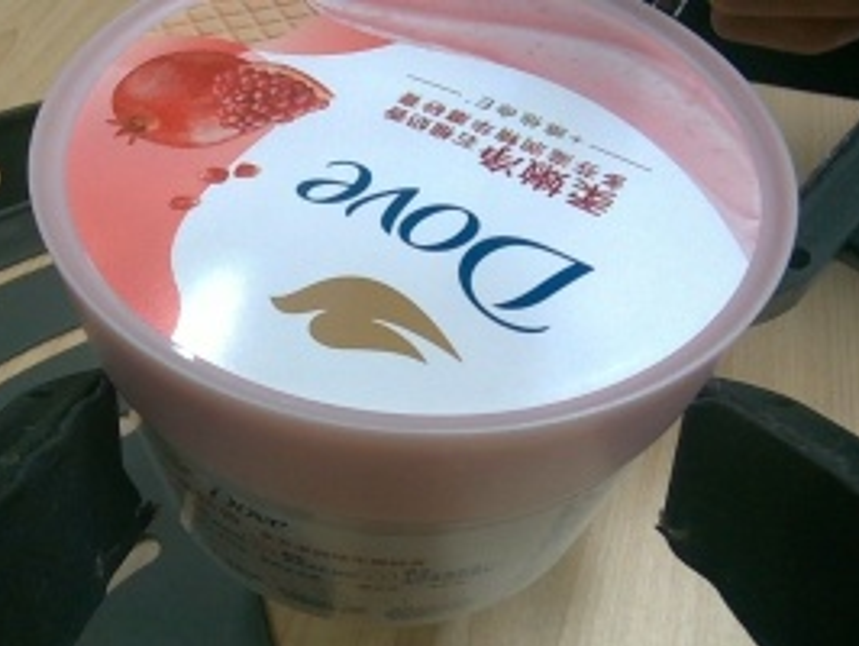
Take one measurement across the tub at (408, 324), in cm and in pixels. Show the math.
Actual size ≈ 6.5 cm
Opposite edges: (79, 311), (757, 311)
Apparent size = 757 - 79 = 678 px
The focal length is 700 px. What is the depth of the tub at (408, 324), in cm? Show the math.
Depth = focal length × actual size / apparent size = 700 × 6.5 / 678 = 6.7 cm
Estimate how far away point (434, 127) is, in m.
0.078
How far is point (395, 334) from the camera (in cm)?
6.3
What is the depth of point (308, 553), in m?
0.082
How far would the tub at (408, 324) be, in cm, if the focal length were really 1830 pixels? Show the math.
Depth = focal length × actual size / apparent size = 1830 × 6.5 / 678 = 17.5 cm
